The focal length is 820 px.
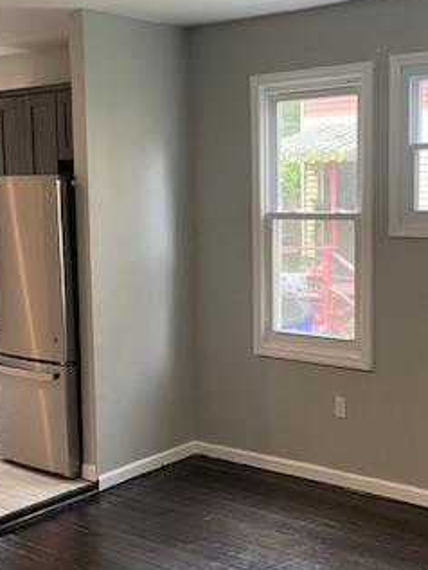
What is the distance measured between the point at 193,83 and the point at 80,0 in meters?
0.96

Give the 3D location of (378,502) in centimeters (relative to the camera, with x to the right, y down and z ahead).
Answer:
(87, 115, 428)

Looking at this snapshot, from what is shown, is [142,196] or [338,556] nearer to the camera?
[338,556]

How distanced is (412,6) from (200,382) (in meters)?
2.55

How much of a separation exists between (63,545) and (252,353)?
1.55 meters

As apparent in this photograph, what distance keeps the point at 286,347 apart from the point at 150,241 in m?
1.01

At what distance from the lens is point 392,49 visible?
408cm

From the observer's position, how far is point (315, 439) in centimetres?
463

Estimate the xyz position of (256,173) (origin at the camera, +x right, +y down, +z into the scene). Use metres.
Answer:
(0.25, -0.64, 4.73)

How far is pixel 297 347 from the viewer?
15.3ft

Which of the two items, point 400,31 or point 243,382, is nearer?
point 400,31

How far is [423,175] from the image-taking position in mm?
4071

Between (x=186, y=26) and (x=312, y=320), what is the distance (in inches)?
74.5

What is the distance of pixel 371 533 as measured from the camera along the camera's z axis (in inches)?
154

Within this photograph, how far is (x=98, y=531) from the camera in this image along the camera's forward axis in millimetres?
4094

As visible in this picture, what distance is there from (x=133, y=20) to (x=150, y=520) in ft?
8.89

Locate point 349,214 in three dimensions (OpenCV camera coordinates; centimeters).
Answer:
(74, -38, 440)

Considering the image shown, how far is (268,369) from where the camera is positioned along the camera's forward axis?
480cm

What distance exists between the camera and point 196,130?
500 cm

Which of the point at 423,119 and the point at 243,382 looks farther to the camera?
the point at 243,382

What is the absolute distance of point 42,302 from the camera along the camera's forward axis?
4618 millimetres
